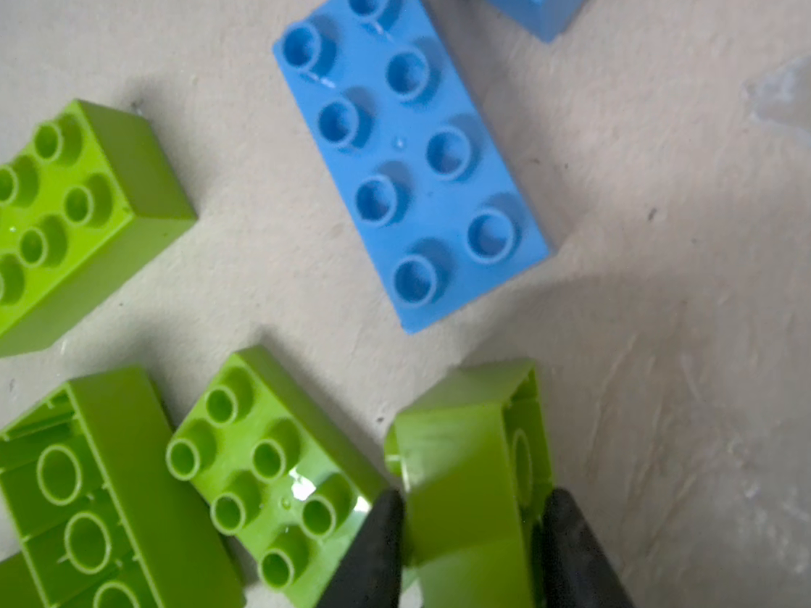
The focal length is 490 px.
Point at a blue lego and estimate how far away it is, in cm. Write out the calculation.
Position in the image: (441, 214)
Edge pixels: (328, 1), (480, 295)
Size in the image = sqrt((480 - 328)^2 + (295 - 1)^2) = 331 px
Physical size ≈ 6.3 cm
Distance from the camera = focal length * physical size / size in the image = 490 * 6.3 / 331 = 9.3 cm
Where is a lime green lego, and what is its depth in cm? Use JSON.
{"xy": [287, 482], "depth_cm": 11.4}
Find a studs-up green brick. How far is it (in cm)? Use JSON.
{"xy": [84, 208], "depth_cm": 11.5}
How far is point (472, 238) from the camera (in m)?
0.088
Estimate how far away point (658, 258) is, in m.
0.102
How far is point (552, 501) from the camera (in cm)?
9.2
